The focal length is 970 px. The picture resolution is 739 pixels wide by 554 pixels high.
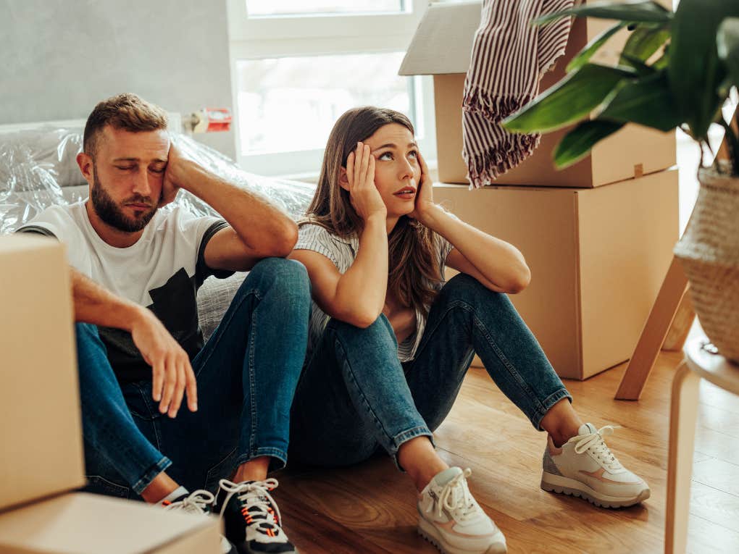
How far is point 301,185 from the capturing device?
7.92 feet

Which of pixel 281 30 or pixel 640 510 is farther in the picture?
pixel 281 30

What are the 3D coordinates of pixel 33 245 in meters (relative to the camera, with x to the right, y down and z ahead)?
(-0.29, -0.03, 0.84)

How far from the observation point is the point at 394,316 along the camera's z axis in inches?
74.2

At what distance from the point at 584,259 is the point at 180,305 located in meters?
1.07

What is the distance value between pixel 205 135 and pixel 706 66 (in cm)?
218

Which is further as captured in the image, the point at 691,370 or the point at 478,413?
the point at 478,413

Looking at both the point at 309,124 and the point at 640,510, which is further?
the point at 309,124

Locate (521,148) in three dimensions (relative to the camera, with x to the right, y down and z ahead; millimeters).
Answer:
(352, -298, 2248)

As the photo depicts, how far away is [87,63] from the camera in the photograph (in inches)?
104

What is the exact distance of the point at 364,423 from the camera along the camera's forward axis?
1747 millimetres

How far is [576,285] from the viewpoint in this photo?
2345mm

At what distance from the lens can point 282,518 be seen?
67.9 inches

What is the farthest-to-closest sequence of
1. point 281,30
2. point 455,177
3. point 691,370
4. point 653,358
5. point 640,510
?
point 281,30, point 455,177, point 653,358, point 640,510, point 691,370

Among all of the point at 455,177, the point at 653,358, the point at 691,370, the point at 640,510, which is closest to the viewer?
the point at 691,370

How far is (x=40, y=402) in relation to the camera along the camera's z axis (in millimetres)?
855

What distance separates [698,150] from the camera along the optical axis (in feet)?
16.5

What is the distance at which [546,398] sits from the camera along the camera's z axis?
171cm

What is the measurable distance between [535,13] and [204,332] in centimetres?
100

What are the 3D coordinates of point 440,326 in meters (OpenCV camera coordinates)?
(0.13, 0.09, 1.78)

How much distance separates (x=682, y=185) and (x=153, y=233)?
375 cm

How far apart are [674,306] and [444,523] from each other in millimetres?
947

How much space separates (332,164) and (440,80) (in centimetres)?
77
